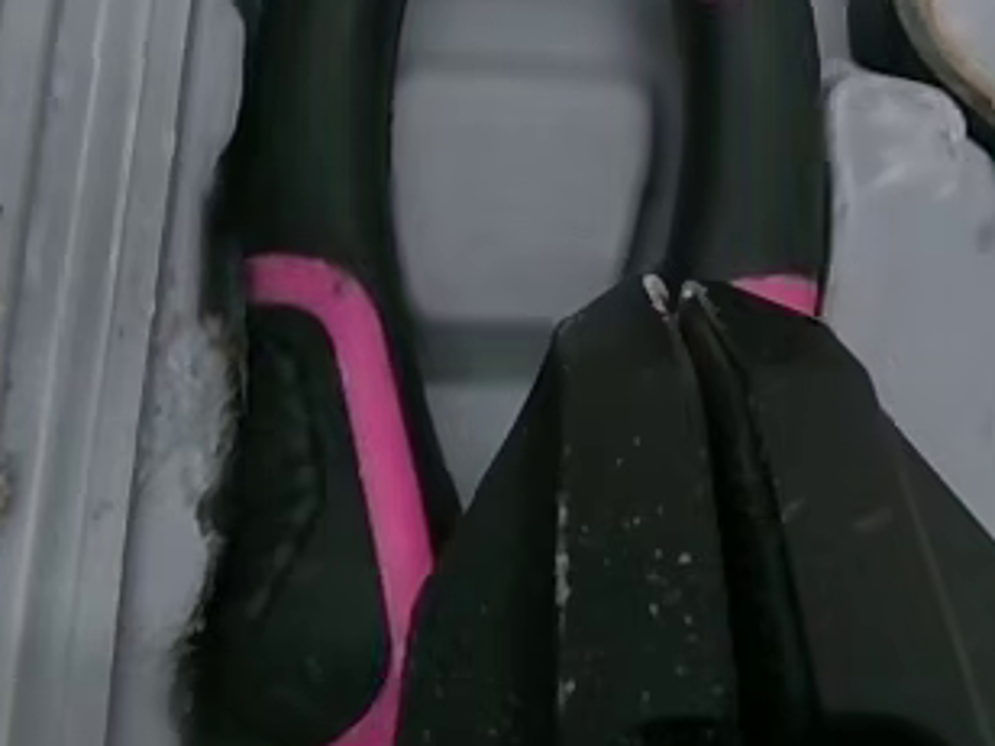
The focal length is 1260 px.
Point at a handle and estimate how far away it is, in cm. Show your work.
Location: (754, 166)
Endpoints: (682, 29), (811, 25)
Apparent size = √((811 − 682)² + (29 − 25)²) = 129 px
Physical size ≈ 1.2 cm
Depth = focal length × physical size ÷ apparent size = 1260 × 1.2 ÷ 129 = 11.7 cm
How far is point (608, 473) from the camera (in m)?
0.067
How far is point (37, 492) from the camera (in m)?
0.095
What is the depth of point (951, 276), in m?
0.120
